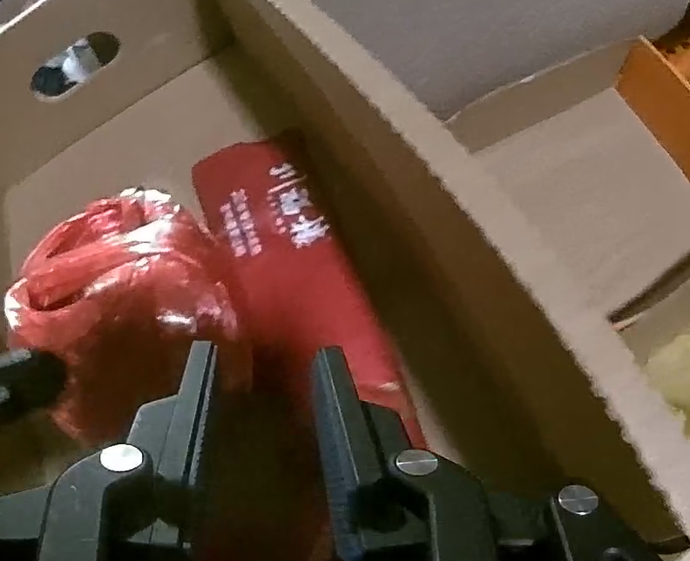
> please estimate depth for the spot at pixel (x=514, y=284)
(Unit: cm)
12.6 cm
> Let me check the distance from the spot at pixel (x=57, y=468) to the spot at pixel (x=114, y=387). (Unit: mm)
123 mm
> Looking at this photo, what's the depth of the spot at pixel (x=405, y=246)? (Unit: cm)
22.5 cm
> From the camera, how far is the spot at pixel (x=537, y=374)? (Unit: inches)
5.5 in
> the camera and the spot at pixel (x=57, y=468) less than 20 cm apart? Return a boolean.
false
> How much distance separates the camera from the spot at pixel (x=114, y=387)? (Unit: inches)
6.4 in
